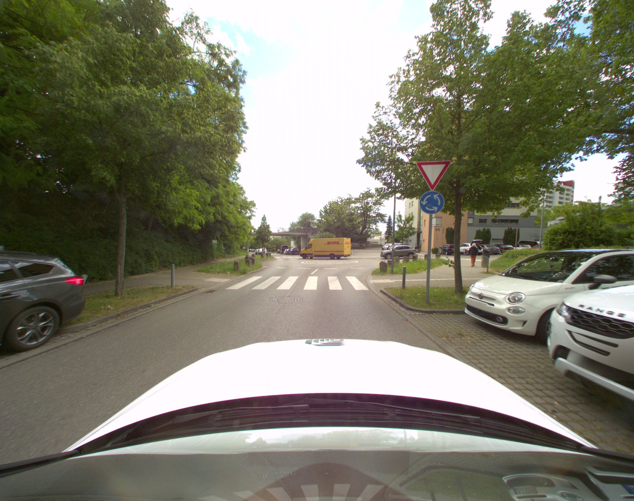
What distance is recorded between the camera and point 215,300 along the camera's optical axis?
7.15 m

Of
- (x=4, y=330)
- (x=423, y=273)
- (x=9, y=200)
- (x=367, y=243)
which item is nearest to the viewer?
(x=4, y=330)

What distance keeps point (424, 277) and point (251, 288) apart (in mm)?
8295

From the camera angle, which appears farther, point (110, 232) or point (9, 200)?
point (110, 232)

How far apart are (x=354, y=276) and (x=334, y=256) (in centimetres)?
1725

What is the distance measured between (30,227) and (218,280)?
5.88 metres

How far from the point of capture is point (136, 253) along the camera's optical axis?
35.8 ft

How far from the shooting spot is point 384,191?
856 centimetres

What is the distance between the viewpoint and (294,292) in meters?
8.26

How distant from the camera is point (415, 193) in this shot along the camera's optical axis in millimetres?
7652

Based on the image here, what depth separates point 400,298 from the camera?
6.80 meters

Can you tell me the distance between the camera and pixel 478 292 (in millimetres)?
4542

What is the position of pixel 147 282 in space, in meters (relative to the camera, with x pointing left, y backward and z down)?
(6.66, -9.09, 1.26)

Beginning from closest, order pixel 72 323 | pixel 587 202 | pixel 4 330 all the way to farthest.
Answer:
pixel 4 330
pixel 72 323
pixel 587 202

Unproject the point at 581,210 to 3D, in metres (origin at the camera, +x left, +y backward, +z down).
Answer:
(-22.78, -20.80, -3.30)

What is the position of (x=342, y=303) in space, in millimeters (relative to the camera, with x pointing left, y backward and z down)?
(-582, -6608, 1503)

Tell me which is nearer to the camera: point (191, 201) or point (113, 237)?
point (191, 201)

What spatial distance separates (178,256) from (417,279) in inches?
549

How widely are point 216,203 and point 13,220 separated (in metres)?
8.70

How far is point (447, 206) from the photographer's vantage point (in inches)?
352

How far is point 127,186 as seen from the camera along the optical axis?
18.2 feet

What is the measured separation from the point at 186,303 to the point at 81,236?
6.50 meters
